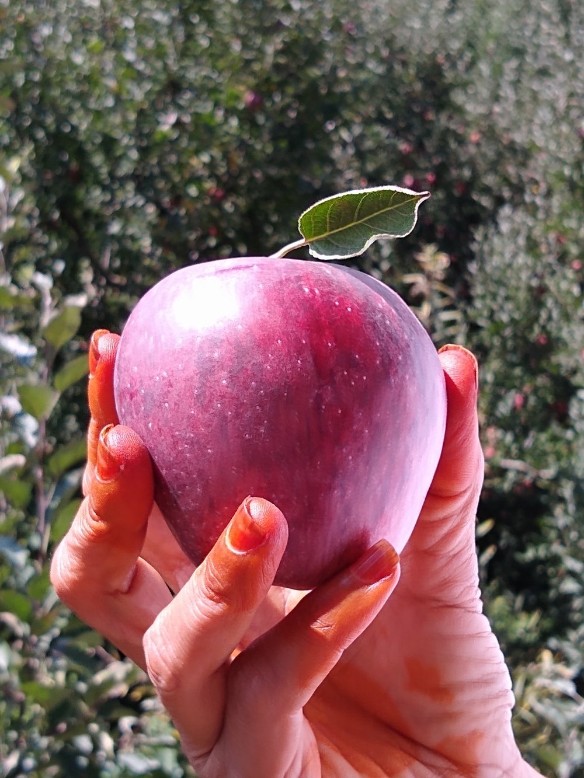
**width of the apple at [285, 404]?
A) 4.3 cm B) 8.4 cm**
B

